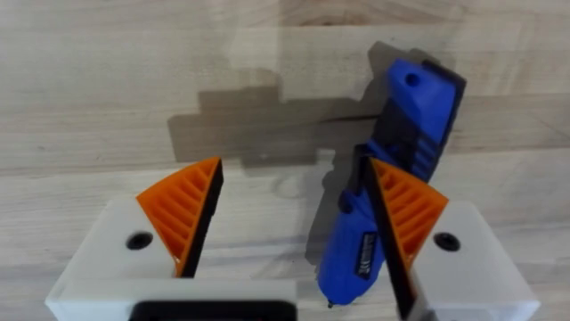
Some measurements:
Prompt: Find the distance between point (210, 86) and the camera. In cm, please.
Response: 17.8 cm

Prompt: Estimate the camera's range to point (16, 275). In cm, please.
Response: 26.4 cm

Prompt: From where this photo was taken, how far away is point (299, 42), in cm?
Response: 16.8 cm

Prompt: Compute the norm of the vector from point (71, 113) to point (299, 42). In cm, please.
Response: 13.1 cm

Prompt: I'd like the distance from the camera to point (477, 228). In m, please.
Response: 0.125 m

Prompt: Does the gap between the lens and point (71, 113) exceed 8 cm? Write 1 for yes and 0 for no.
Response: 1

